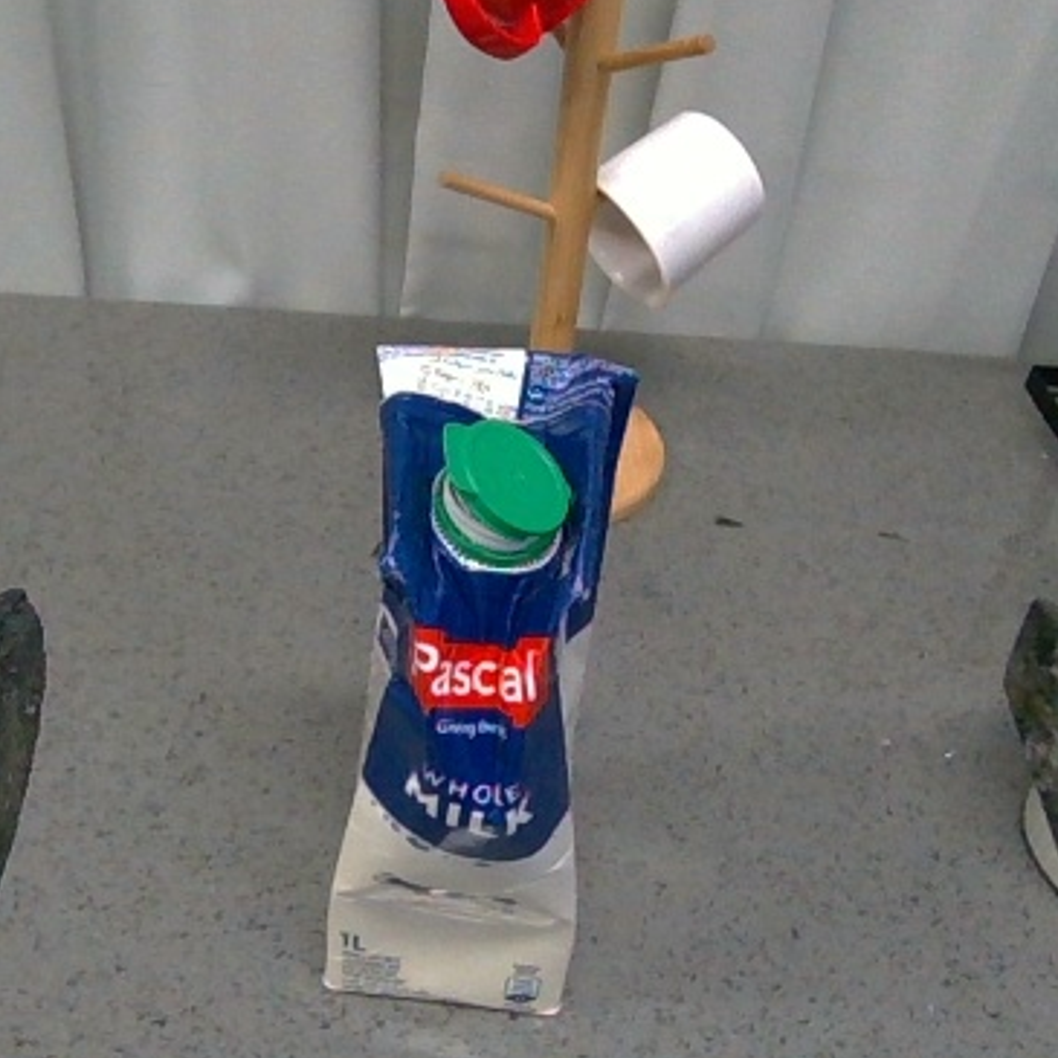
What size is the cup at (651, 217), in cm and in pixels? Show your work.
True span ~ 9.0 cm
Endpoints: (599, 266), (735, 140)
Span in the image = sqrt((735 - 599)**2 + (266 - 140)**2) = 185 px
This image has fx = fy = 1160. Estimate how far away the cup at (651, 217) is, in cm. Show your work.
Depth = focal length * true span / span in the image = 1160 * 9.0 / 185 = 56.4 cm
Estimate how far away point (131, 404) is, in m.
0.624
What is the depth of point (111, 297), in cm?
72.6
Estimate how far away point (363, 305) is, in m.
0.717
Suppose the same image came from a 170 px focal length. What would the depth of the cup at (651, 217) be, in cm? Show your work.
Depth = focal length * true span / span in the image = 170 * 9.0 / 185 = 8.3 cm
